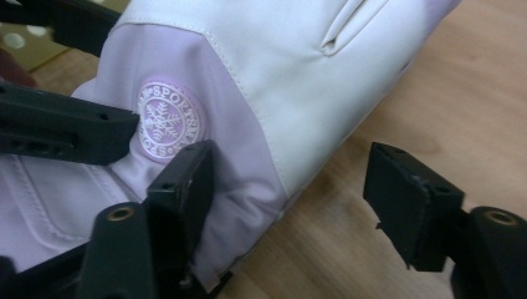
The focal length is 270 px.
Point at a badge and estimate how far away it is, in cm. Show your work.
Position in the image: (169, 121)
Endpoints: (141, 122), (200, 122)
Apparent span = 200 - 141 = 59 px
Actual span: about 2.2 cm
Distance from the camera = focal length * actual span / apparent span = 270 * 2.2 / 59 = 10.1 cm
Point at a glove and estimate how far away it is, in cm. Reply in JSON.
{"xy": [260, 87], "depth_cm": 9.3}
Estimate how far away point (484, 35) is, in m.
0.156
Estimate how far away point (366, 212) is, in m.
0.117
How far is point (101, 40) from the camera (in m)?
0.138
